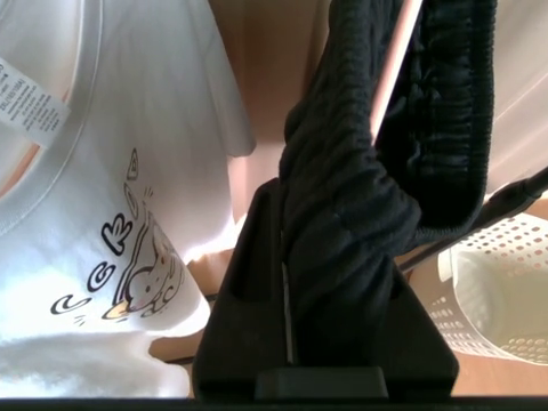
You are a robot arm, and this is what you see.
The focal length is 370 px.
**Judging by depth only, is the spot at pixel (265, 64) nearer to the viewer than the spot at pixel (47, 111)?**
No

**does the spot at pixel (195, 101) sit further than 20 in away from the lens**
No

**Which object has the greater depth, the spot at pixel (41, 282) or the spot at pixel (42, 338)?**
spot at pixel (42, 338)

